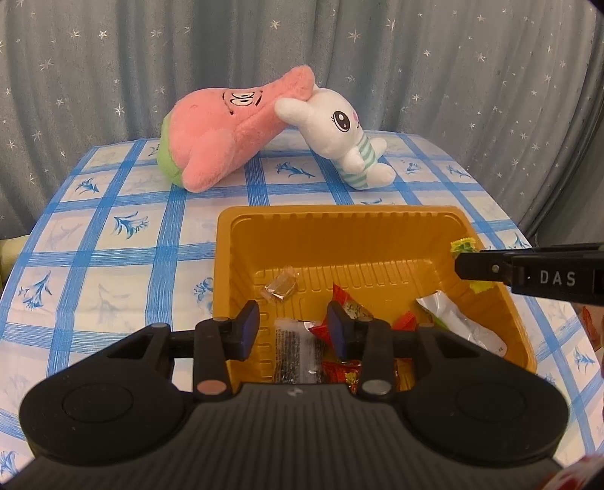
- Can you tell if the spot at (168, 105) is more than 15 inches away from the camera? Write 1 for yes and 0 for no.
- 1
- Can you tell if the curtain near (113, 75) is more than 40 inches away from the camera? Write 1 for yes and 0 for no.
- 0
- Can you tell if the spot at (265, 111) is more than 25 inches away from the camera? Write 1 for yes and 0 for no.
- 0
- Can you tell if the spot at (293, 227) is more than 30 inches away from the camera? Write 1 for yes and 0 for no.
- 0
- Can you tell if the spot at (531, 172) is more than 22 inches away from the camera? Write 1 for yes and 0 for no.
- 1
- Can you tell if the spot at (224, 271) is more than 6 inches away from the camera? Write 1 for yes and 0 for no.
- 1
